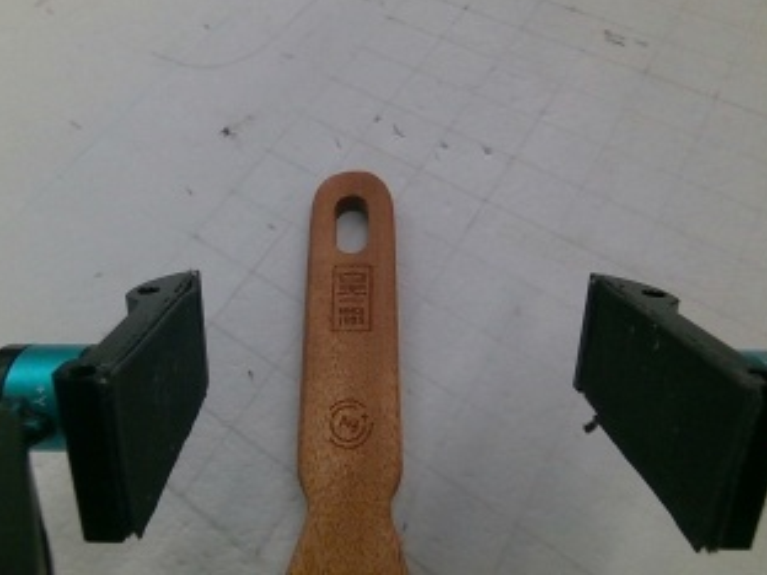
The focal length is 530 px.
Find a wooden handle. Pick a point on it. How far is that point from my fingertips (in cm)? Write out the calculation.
Where the fingertips would meet: pixel (388, 309), depth ≈ 11.2 cm
Wooden handle: pixel (352, 389), depth ≈ 13.4 cm
Ahead = object depth − fingertip depth = 13.4 − 11.2 = 2.2 cm
Right of the fingertips ≈ -0.7 cm
Down from the fingertips ≈ 2.1 cm
Straight-line distance = √(ahead² + right² + down²) = √(2.2² + (-0.7)² + 2.1²) = 3.1 cm
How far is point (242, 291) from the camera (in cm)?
15.7
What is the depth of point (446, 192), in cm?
16.9
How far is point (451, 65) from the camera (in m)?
0.20
